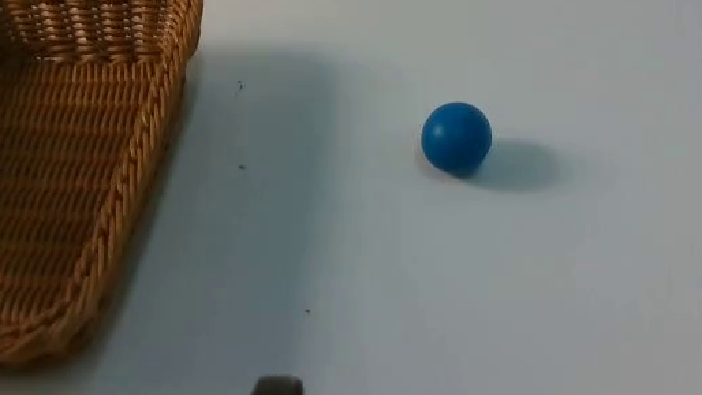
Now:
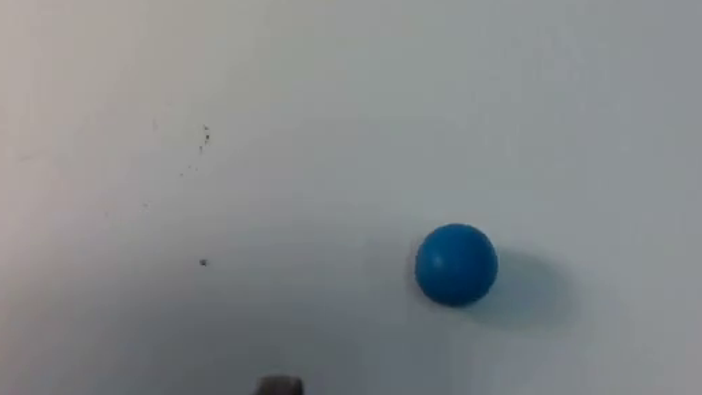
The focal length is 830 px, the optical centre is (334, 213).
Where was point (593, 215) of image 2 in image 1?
[571, 109]
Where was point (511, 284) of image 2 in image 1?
[507, 160]
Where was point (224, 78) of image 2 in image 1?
[252, 49]
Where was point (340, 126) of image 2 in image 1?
[350, 71]
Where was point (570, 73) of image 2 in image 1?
[538, 24]
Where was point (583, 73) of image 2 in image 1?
[549, 23]
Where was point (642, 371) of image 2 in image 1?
[631, 208]
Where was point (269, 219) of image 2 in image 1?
[295, 133]
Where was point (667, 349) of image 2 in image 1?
[650, 192]
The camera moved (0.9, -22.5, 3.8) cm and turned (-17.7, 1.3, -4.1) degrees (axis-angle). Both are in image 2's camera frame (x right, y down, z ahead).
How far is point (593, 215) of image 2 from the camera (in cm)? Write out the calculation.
Match in image 1: (571, 109)
Lens distortion: small
With the camera's turn undone = (571, 109) rotated by (17.7, -1.3, 4.1) degrees = (588, -150)
Parallax in y = -150 - 215 = -365 px
Pixels from centre = -150 - 213 = -363 px
Depth = (focal length * move down - pixels from centre * move ahead) / parallax = (830 * (-22.5) - (-363) * 3.8) / (-365) = (-18675 - (-1379.4)) / (-365) = -17295.6 / (-365) = 47.4 cm
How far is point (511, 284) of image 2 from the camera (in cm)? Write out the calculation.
Match in image 1: (507, 160)
Lens distortion: small
With the camera's turn undone = (507, 160) rotated by (17.7, -1.3, 4.1) degrees = (512, -97)
Parallax in y = -97 - 284 = -381 px
Pixels from centre = -97 - 213 = -310 px
Depth = (focal length * move down - pixels from centre * move ahead) / parallax = (830 * (-22.5) - (-310) * 3.8) / (-381) = (-18675 - (-1178)) / (-381) = -17497 / (-381) = 45.9 cm
